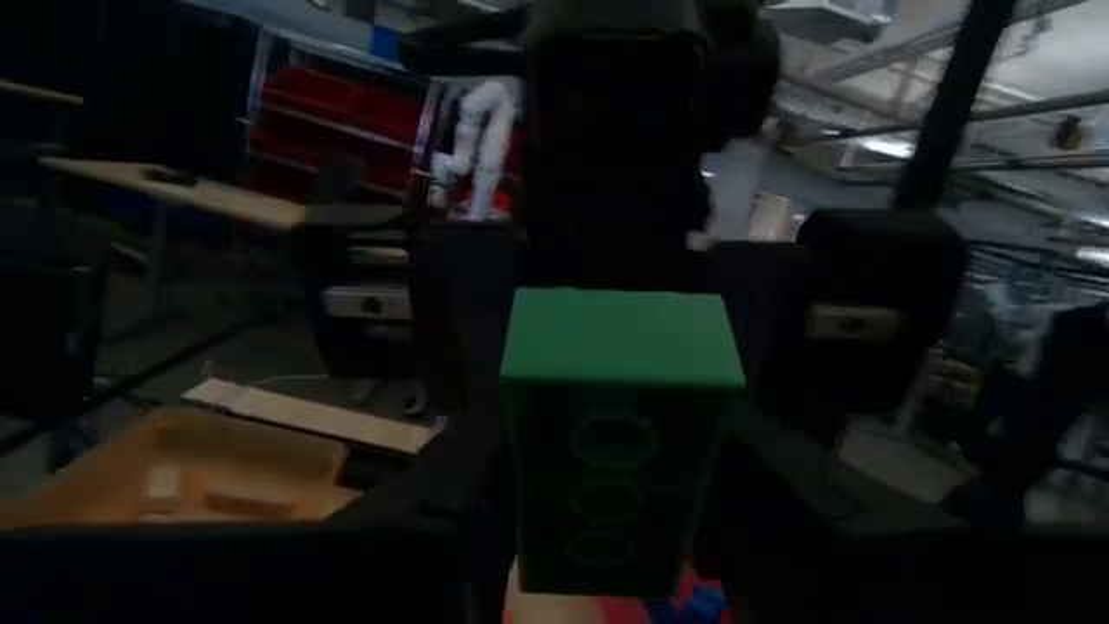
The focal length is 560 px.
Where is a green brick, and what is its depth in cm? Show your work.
Pixel: (621, 371)
Endpoints: (513, 439), (717, 446)
Span in pixels = sqrt((717 - 513)^2 + (446 - 439)^2) = 204 px
True span ≈ 2.9 cm
Depth = focal length * true span / span in pixels = 560 * 2.9 / 204 = 8.0 cm
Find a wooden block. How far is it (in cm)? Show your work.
Pixel: (264, 501)
Endpoints: (209, 492), (291, 506)
Span in pixels = sqrt((291 - 209)^2 + (506 - 492)^2) = 83 px
True span ≈ 7.6 cm
Depth = focal length * true span / span in pixels = 560 * 7.6 / 83 = 51.3 cm
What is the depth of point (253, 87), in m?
3.345
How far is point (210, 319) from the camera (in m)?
3.069
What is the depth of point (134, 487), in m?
0.518
